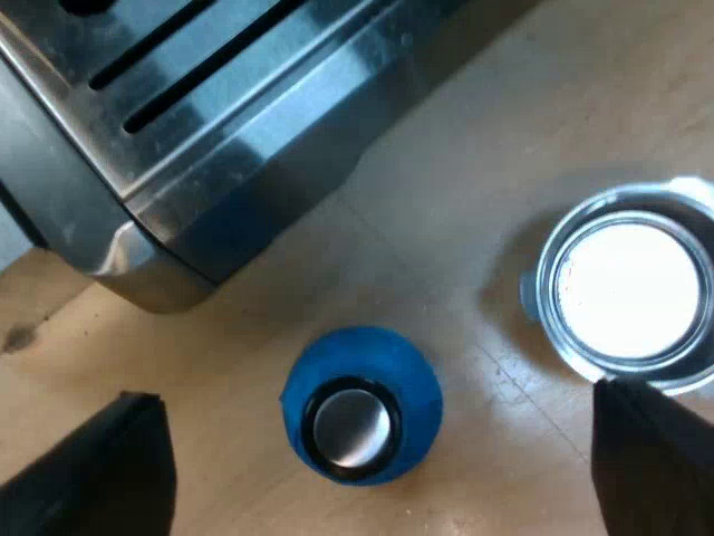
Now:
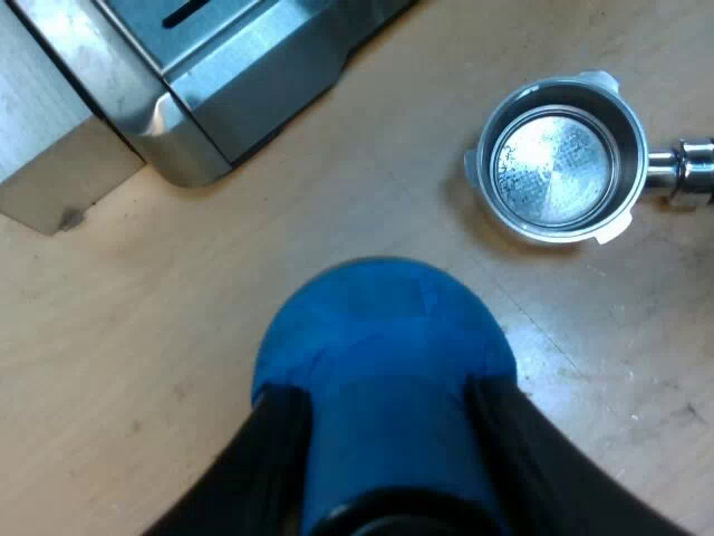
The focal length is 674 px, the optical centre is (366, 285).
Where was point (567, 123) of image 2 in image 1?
[649, 235]
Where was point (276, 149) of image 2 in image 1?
[273, 247]
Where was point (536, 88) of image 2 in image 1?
[612, 199]
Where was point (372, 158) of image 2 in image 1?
[393, 259]
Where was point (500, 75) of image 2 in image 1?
[554, 153]
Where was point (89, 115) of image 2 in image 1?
[29, 247]
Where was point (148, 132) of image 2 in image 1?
[106, 271]
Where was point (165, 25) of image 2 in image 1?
[128, 128]
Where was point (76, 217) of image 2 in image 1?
[23, 338]
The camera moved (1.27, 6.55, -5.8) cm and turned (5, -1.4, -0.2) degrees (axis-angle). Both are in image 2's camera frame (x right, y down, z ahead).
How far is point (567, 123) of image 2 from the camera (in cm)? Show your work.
Match in image 1: (649, 235)
Lens distortion: small
Without the rotation = (649, 235) rotated by (-5, 1.4, 0.2) degrees = (668, 295)
Disparity in y = 295 - 123 = 172 px
Pixels from centre = 295 - 285 = 10 px
Depth = (focal length * move down - pixels from centre * move ahead) / disparity = (674 * 6.55 - 10 * (-5.8)) / 172 = (4414.7 - (-58)) / 172 = 4472.7 / 172 = 26.0 cm
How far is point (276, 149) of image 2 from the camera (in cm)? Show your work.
Match in image 1: (273, 247)
Lens distortion: small
Without the rotation = (273, 247) rotated by (-5, 1.4, 0.2) degrees = (290, 306)
Disparity in y = 306 - 149 = 157 px
Pixels from centre = 306 - 285 = 21 px
Depth = (focal length * move down - pixels from centre * move ahead) / disparity = (674 * 6.55 - 21 * (-5.8)) / 157 = (4414.7 - (-121.8)) / 157 = 4536.5 / 157 = 28.9 cm
